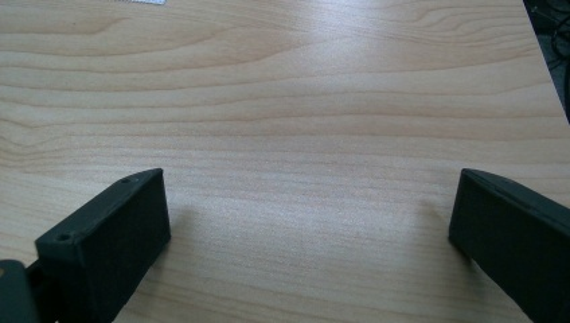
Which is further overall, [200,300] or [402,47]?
[402,47]

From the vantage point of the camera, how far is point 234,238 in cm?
9.6

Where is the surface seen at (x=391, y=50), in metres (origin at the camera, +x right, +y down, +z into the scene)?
(0.046, -0.048, 0.126)

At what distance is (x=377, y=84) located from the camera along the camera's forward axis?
0.120 metres

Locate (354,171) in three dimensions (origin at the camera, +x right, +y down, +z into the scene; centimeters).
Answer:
(2.5, 0.4, 10.4)

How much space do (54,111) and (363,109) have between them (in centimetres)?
12.7

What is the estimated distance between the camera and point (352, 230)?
95mm

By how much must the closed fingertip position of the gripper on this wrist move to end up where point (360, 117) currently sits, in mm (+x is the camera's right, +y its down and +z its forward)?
(21, -23, 1)

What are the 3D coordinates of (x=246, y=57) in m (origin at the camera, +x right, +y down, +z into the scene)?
(-0.017, -0.046, 0.130)

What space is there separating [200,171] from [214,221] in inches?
0.77

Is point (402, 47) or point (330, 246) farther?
point (402, 47)

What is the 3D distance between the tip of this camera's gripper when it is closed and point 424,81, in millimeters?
62

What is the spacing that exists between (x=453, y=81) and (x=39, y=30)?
0.632ft

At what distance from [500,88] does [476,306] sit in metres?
0.083

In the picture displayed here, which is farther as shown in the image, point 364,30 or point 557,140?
point 364,30

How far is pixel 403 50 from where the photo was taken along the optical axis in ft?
0.411

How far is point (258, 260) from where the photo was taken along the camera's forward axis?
0.303 ft

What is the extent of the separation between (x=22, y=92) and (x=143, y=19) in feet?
0.203

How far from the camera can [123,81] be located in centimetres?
12.6

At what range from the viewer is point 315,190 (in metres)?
0.102

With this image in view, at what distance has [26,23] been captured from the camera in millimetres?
145

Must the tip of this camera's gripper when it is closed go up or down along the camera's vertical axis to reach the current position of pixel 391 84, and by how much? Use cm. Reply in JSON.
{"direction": "up", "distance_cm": 3.8}

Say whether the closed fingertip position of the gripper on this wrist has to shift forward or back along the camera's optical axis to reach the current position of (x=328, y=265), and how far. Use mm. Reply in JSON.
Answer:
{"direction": "back", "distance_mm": 21}

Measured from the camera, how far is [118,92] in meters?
0.124

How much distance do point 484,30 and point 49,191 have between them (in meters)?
0.189
